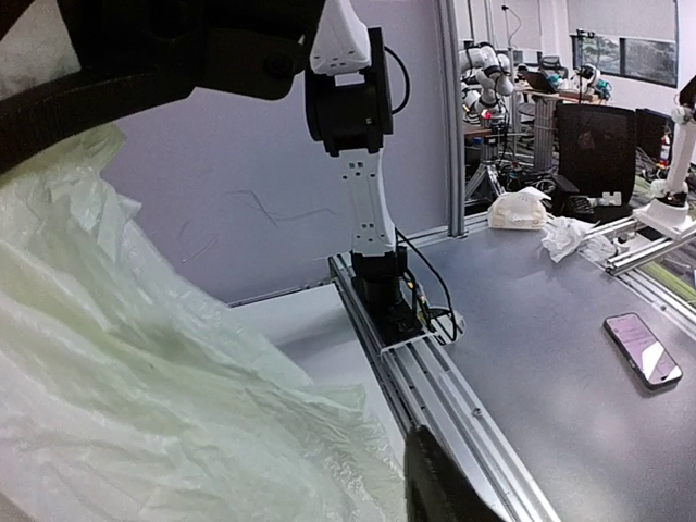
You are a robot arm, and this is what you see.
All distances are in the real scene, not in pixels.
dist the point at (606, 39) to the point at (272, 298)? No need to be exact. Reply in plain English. roughly 218 in
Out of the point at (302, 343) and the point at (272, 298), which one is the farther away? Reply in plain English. The point at (272, 298), it's more distant.
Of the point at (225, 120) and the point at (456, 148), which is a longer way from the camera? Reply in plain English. The point at (456, 148) is further away.
